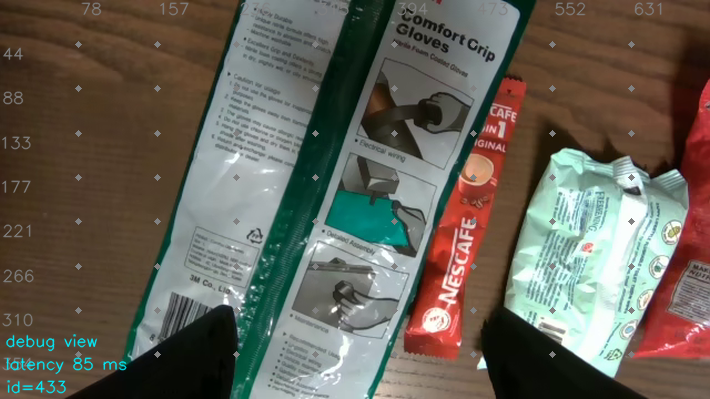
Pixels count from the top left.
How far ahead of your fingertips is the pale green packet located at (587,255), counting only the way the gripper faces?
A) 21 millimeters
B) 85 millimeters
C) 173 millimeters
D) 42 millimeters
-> B
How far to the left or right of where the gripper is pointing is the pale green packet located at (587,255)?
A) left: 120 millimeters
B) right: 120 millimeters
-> B
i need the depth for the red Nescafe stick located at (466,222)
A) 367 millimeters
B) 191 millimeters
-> B
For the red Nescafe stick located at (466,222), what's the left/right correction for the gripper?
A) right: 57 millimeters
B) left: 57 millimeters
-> A
